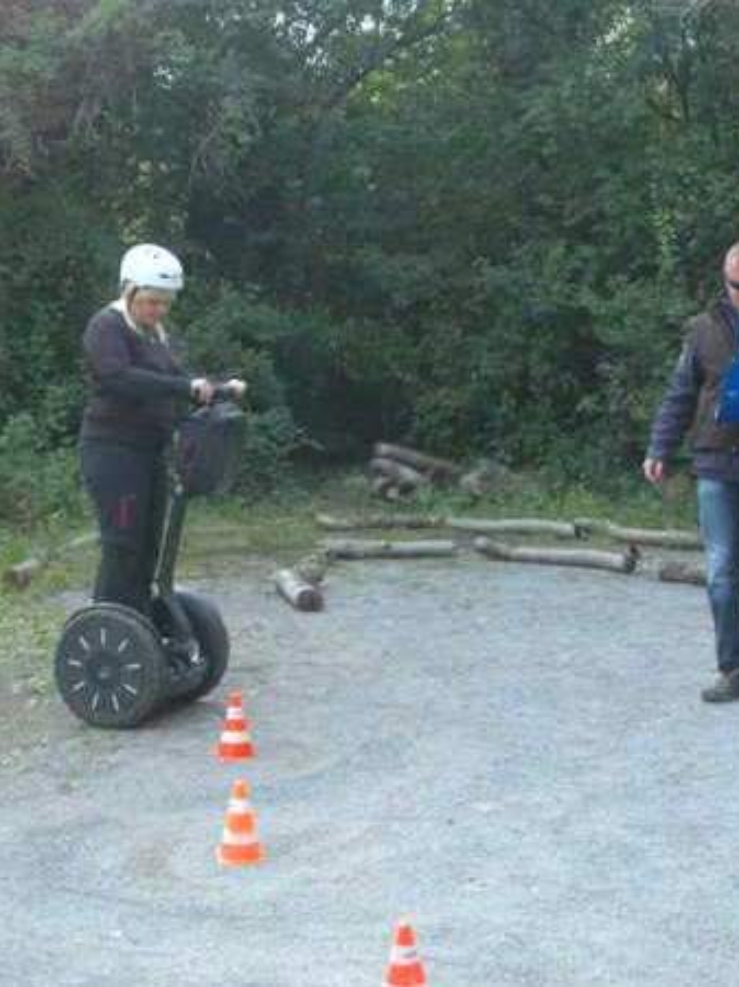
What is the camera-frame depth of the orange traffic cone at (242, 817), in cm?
662.9
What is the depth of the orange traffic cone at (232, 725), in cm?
818.0
